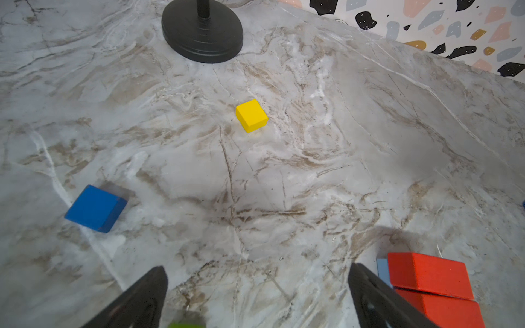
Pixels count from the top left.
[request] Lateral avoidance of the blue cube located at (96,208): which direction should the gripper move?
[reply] Right.
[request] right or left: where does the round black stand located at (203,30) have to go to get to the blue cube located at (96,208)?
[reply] Left.
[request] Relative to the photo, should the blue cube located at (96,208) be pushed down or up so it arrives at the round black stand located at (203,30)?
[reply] Up.
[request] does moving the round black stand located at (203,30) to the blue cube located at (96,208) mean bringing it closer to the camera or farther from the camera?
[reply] Closer.
